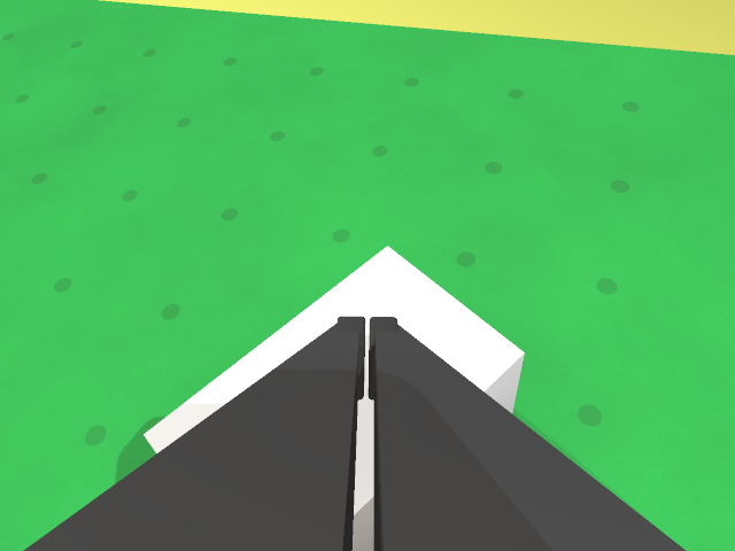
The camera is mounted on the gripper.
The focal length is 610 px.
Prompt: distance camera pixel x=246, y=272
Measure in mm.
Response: 219 millimeters

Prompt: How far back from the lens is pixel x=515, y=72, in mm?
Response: 272 millimeters

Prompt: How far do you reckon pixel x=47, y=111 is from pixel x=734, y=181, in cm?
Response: 30.0 centimeters

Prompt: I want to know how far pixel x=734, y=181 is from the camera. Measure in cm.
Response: 22.0 centimeters

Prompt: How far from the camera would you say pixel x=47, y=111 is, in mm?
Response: 293 millimeters

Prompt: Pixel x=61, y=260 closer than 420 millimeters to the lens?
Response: yes

